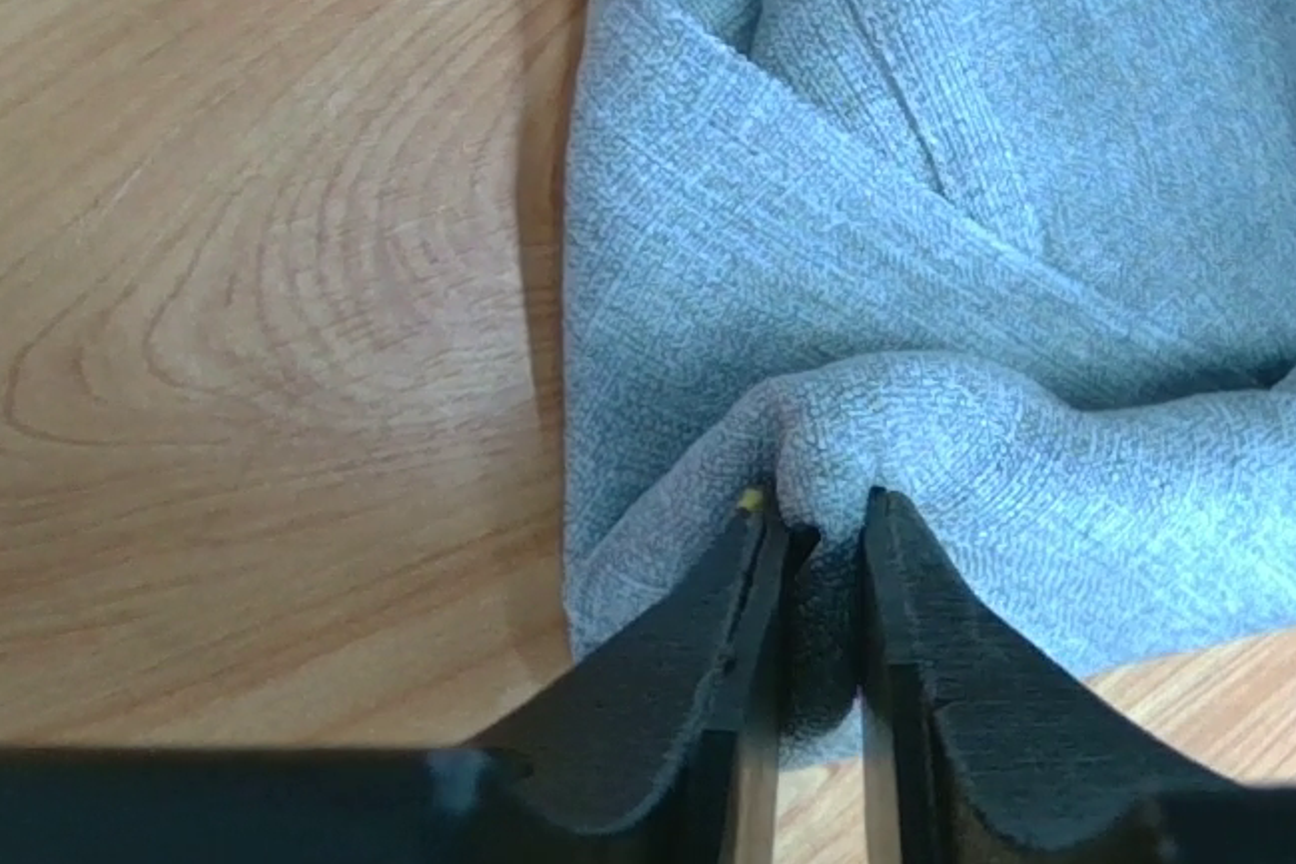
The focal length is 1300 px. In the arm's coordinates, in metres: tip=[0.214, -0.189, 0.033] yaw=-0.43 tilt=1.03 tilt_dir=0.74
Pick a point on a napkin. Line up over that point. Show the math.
Napkin: at (1125, 50)
Where the gripper would land: (717, 510)
Error right in the image ≈ 0.073 m
Error up in the image ≈ 0.072 m
Image right, in the arm's axes = (cos(yaw), sin(yaw)) = (cos(-0.43), sin(-0.43)) = (0.909, -0.417)
Image up, in the arm's axes = (-sin(yaw), cos(yaw)) = (0.417, 0.909)
Move = error right × image right + error up × image up = 0.073 × (0.909, -0.417) + 0.072 × (0.417, 0.909) = (0.096, 0.035) m
Target = tip + move = (0.214, -0.189) + (0.096, 0.035) = (0.310, -0.154) m
Length of the move = √(0.096² + 0.035²) = 0.102 m
Lined up before the move (within 0.02 m)? 0.102 ≥ 0.02, so no
